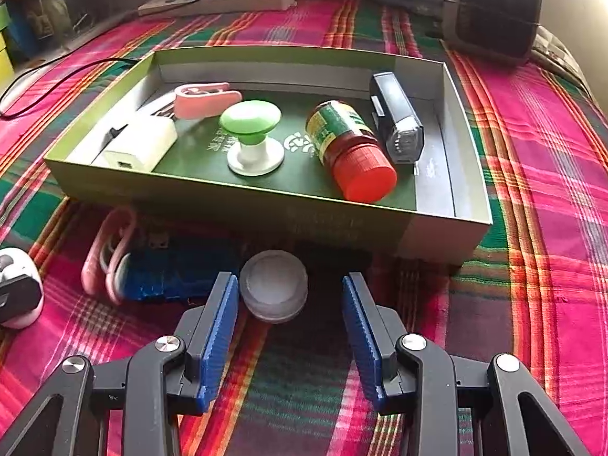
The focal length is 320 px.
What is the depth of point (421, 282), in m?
0.137
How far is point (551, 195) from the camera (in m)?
0.165
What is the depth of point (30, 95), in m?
0.312
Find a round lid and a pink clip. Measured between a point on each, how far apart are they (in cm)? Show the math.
Round lid: at (272, 278), depth ≈ 12.5 cm
Pink clip: at (197, 100), depth ≈ 19.8 cm
Gap in the image plane ≈ 11.0 cm
Depth gap = 19.8 - 12.5 = 7.3 cm
Total distance = √(gap in the image plane² + depth gap²) = √(11.0² + 7.3²) = 13.2 cm
